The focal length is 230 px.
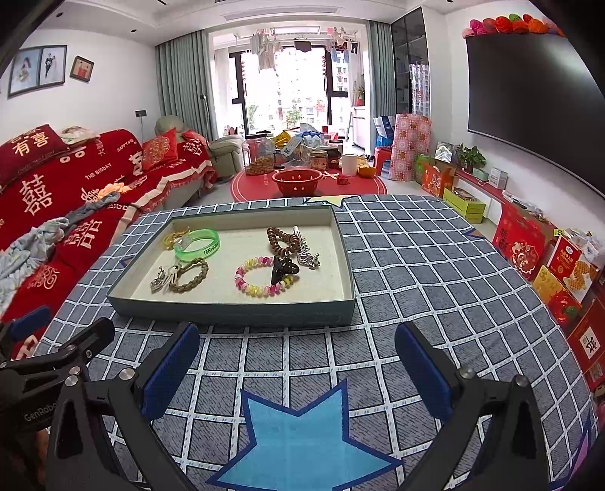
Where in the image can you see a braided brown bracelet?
(191, 276)

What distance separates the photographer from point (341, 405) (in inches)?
6.00

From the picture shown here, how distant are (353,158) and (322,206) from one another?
766 millimetres

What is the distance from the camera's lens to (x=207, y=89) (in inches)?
96.61

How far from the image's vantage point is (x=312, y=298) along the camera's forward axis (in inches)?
9.83

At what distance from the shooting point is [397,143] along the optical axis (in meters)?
2.146

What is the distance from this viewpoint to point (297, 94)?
3.704 m

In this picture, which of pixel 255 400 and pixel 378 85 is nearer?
pixel 255 400

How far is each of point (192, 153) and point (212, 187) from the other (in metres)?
0.628

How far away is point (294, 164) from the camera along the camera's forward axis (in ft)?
3.763

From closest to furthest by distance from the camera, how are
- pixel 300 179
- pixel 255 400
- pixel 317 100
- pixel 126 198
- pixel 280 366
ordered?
pixel 255 400
pixel 280 366
pixel 300 179
pixel 126 198
pixel 317 100

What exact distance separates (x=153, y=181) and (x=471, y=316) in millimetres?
1699

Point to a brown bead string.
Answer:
(282, 238)

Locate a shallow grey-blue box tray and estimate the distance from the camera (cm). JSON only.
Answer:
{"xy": [235, 314], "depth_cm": 21.0}

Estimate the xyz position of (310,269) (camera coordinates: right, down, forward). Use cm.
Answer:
(1.8, 1.5, 29.0)

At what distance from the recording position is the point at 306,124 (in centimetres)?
131.6

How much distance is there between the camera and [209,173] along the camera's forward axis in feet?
7.121

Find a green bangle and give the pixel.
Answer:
(197, 244)

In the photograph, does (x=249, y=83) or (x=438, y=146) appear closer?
(x=438, y=146)

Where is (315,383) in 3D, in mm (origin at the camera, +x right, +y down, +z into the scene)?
(16, 103, 171)

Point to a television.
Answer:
(529, 94)

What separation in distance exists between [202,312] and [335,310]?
12.7cm
